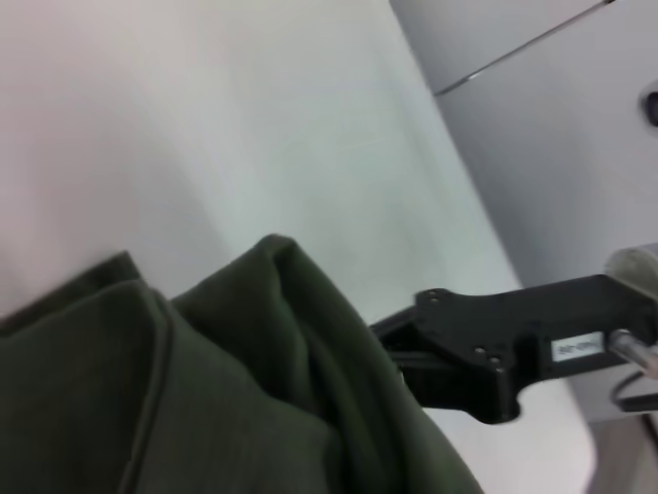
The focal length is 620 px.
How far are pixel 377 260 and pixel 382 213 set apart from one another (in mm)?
44

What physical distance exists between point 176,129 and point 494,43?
1.148 ft

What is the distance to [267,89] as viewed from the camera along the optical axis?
0.428 meters

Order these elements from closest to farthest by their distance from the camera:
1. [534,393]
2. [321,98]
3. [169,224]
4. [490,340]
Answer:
[490,340], [169,224], [321,98], [534,393]

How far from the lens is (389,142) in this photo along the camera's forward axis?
51.9 cm

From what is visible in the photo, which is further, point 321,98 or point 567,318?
point 321,98

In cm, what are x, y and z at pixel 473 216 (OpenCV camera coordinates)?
(14.0, -3.2, 58.3)

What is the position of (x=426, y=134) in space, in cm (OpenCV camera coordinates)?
(9.4, -10.6, 56.9)

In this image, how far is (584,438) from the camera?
1.960 feet

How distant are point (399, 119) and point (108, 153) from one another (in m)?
0.289

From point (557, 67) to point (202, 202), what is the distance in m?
0.368

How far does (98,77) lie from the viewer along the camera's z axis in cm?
33.2

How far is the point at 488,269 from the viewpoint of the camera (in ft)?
1.873

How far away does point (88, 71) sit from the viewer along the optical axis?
0.328 metres

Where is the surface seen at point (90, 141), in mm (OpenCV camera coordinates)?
(-116, -55, 316)

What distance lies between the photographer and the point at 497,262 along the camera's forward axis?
587 mm

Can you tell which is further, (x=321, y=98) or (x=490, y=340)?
(x=321, y=98)

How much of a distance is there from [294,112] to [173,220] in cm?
14.5

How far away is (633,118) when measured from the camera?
0.539m

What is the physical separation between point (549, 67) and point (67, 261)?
0.452 meters

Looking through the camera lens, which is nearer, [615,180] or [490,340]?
[490,340]

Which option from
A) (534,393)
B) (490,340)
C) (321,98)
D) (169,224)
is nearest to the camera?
(490,340)

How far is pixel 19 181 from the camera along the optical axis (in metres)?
0.284
